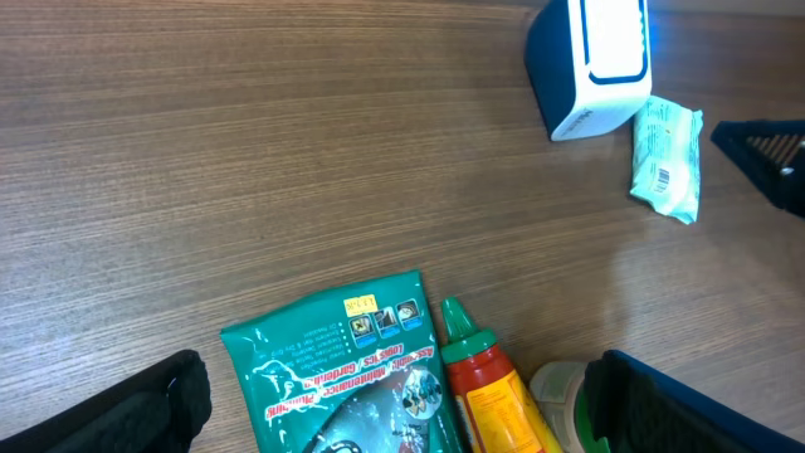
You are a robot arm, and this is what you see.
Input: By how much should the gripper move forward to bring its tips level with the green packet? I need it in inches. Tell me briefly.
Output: 5.1 in from the fingertips.
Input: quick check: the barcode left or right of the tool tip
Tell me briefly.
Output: Right!
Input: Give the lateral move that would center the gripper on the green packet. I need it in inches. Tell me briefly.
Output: Just about 1.7 in left.
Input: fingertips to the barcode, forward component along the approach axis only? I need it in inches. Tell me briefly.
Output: 11.8 in.
